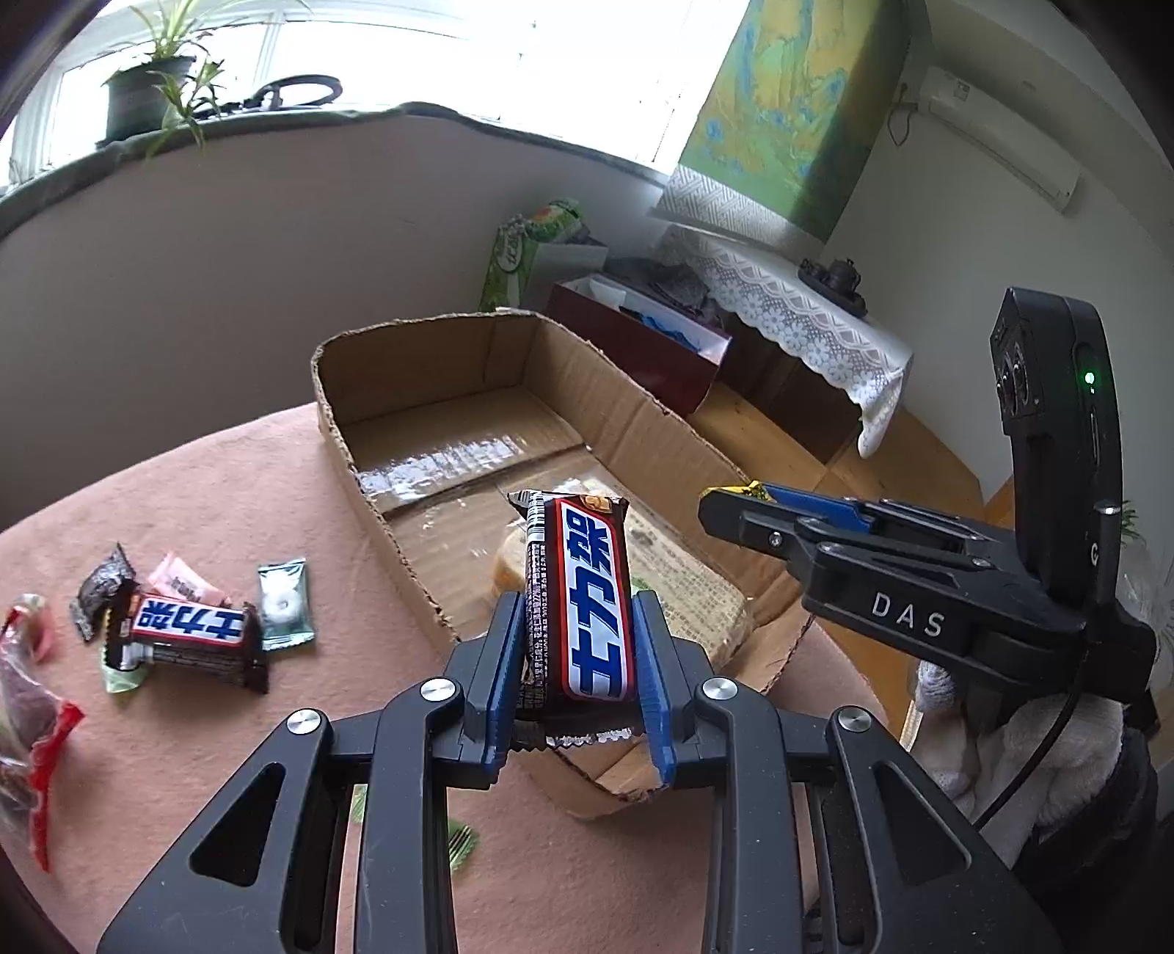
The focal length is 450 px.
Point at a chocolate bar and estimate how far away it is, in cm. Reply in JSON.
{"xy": [580, 647], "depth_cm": 10.3}
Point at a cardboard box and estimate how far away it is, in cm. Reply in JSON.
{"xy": [438, 415], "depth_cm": 28.9}
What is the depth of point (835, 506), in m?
0.170
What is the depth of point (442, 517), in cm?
23.3
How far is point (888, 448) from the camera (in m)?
1.279
